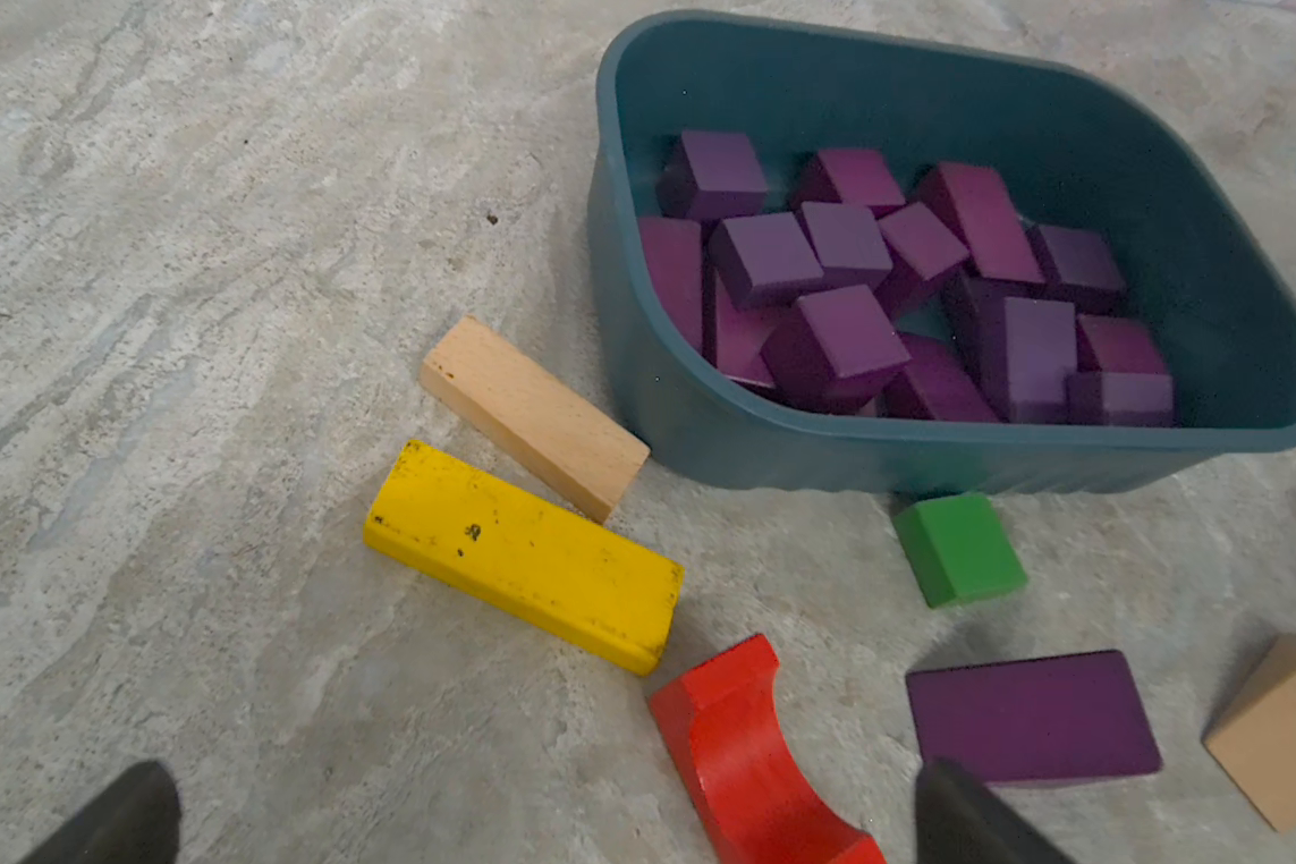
(1) Measure the width of the tan bar near <532, 420> from the image. Answer in centimeters. Just the number.
Solution: 2.8
(2) What distance separates the green block near <959, 547> from the yellow bar near <521, 552> in centimeters? Just the number.
Solution: 14.4
(3) Please tell me whether the purple brick near <1031, 717> or the green block near <959, 547> is farther from the camera.
Solution: green block
(4) Depth comparison between the tan bar near <532, 420> and the red arch block near <761, 785>: which is farther?
Solution: tan bar
(5) width of the green block near <959, 547> in centimeters? Just the number.
Solution: 3.3
